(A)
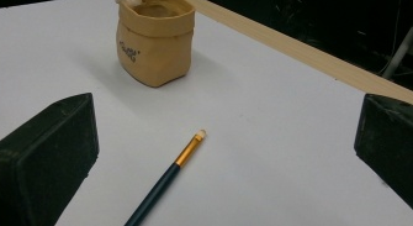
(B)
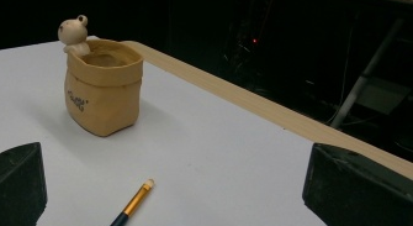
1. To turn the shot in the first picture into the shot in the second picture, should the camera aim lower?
no
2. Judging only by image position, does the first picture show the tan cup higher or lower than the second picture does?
higher
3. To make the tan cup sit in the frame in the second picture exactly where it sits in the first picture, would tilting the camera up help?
no
